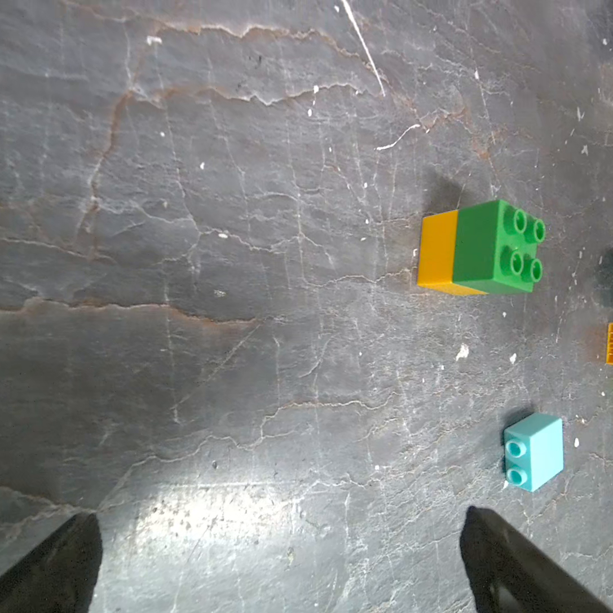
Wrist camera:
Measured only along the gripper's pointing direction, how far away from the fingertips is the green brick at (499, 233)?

Roughly 90 mm.

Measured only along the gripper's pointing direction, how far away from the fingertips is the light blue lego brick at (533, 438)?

Roughly 105 mm.

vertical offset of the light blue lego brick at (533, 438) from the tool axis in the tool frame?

Down by 66 mm.

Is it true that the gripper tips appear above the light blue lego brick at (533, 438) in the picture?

No.

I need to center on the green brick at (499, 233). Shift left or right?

Right.

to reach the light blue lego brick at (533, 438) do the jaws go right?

Yes.

